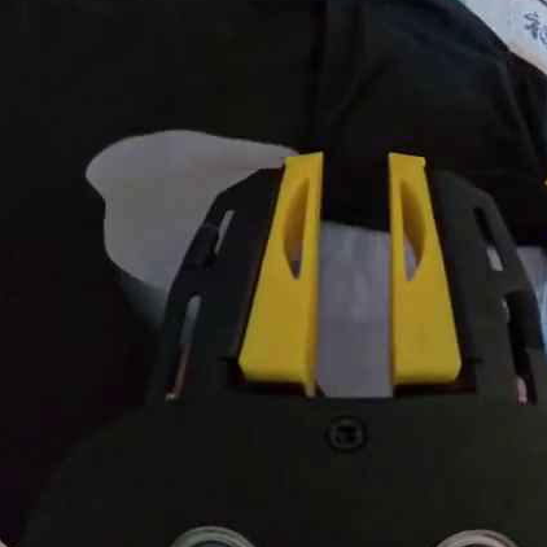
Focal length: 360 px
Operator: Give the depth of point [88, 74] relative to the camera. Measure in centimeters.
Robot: 16.6
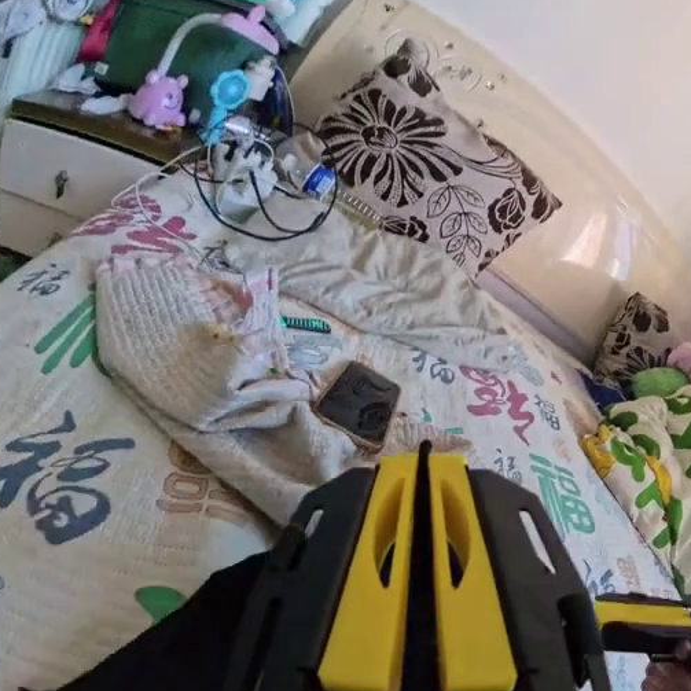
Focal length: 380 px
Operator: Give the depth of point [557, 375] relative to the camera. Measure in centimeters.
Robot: 95.5
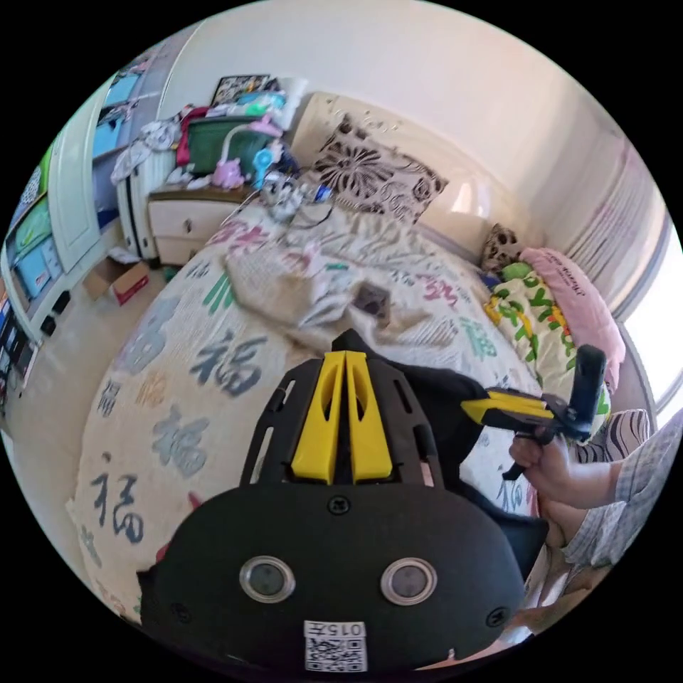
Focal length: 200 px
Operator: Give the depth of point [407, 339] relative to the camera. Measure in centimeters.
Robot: 35.3
